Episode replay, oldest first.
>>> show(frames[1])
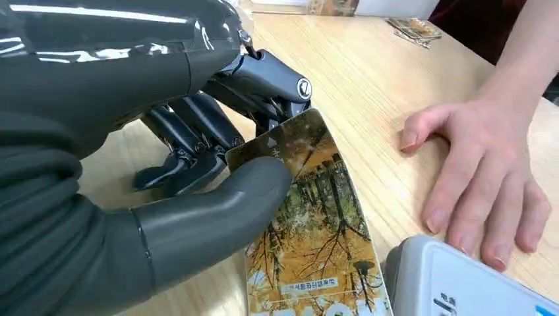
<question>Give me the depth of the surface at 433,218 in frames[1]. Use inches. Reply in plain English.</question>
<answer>About 8.0 inches.</answer>
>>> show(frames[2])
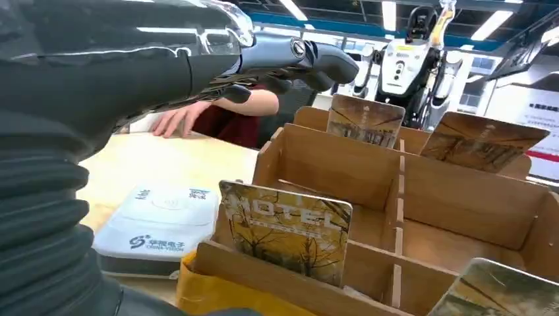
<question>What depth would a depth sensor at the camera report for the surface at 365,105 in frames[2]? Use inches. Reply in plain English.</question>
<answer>About 8.0 inches.</answer>
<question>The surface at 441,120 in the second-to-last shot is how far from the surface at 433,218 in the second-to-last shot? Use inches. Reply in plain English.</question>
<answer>Around 4.2 inches, point to point.</answer>
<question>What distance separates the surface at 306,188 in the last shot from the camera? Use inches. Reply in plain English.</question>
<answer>Maybe 9.3 inches.</answer>
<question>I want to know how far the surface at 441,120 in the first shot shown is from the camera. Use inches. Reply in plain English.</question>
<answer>10.3 inches or so.</answer>
